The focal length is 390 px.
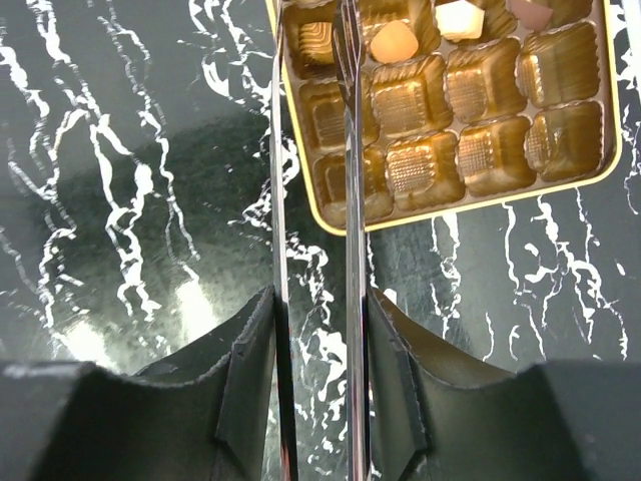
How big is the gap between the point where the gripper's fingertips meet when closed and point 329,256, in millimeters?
143

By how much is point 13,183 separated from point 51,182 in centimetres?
2.8

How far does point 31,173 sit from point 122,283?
0.103m

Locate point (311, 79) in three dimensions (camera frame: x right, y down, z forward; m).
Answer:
(-0.008, -0.101, 0.239)

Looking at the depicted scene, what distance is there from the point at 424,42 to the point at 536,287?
19.2 cm

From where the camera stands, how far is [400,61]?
0.242 metres

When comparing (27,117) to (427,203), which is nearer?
(427,203)

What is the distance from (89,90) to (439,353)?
0.301 metres

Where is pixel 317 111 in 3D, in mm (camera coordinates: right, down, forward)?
(-4, -90, 266)

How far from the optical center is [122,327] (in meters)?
0.301

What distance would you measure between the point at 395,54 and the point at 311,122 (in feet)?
0.223

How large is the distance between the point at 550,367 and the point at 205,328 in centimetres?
29.4

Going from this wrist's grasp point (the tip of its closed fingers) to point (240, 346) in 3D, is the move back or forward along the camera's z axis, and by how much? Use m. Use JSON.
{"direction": "back", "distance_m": 0.059}

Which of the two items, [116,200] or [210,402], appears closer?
[210,402]

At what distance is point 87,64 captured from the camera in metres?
0.273

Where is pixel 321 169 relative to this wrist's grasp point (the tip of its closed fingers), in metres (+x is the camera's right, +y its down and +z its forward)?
(-0.001, -0.071, 0.120)

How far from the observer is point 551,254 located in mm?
289

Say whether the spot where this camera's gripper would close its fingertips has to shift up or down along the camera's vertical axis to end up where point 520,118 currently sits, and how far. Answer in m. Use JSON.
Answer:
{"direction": "up", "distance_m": 0.093}

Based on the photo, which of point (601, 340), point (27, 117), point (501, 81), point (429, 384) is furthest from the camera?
point (601, 340)

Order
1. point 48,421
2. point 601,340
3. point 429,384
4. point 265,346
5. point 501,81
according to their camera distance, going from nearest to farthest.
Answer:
point 48,421 → point 429,384 → point 265,346 → point 501,81 → point 601,340

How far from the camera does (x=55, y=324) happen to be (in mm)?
301

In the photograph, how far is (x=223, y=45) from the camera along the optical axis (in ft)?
0.886

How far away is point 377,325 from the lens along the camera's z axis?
11.1cm

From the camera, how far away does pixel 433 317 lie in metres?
0.298

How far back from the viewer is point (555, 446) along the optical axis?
0.032 m

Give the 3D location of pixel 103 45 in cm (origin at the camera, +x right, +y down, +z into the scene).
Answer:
(-15.4, -13.9, 27.1)

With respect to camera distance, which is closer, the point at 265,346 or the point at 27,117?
the point at 265,346
